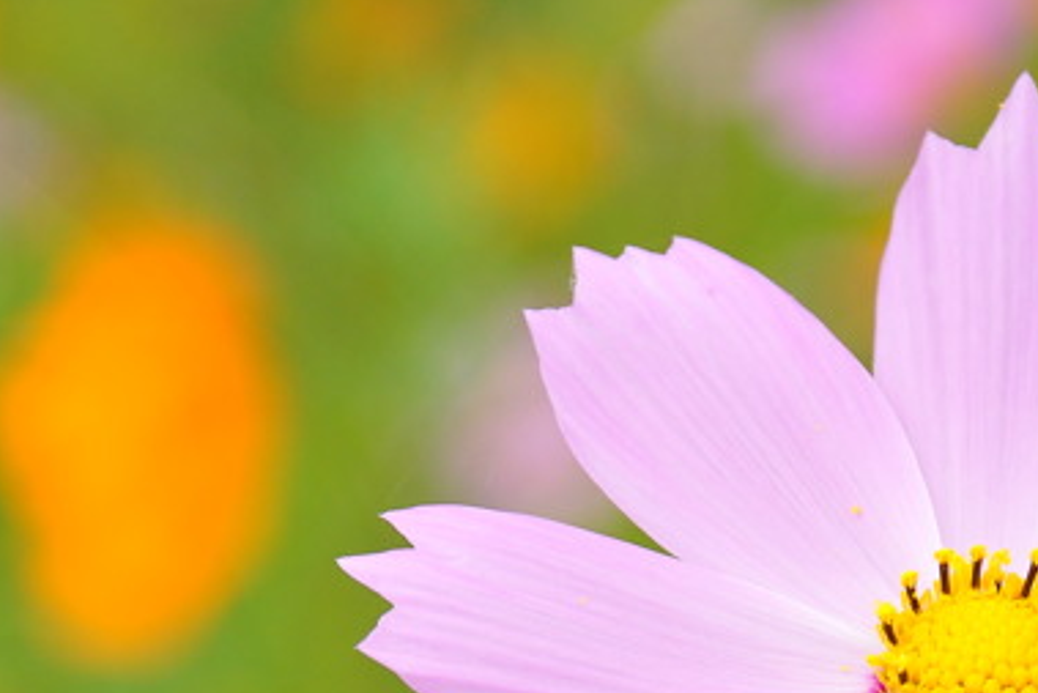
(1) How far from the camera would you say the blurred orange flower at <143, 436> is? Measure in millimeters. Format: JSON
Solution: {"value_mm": 369}
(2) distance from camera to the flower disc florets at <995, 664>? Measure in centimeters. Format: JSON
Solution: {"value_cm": 18.7}
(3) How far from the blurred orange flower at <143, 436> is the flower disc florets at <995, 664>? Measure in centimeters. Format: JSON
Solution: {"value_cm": 19.7}
